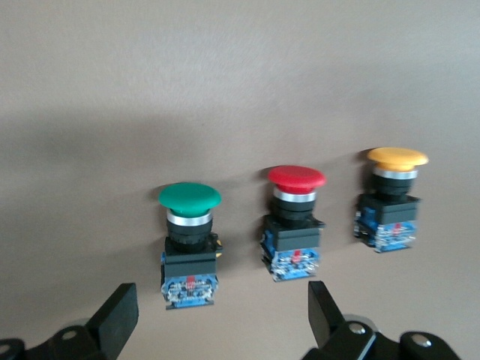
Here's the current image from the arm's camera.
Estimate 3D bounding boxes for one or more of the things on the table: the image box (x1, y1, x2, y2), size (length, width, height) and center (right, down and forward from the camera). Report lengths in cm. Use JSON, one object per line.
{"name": "green push button", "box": [159, 183, 221, 218], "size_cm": [3.5, 1.5, 3.0], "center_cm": [-3.2, 1.2, 18.4]}
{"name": "red push button", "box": [268, 166, 326, 194], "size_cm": [3.3, 1.6, 3.4], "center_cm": [3.5, -0.1, 19.8]}
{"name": "yellow push button", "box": [368, 147, 428, 172], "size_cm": [3.4, 1.6, 3.1], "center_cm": [11.3, -1.7, 21.7]}

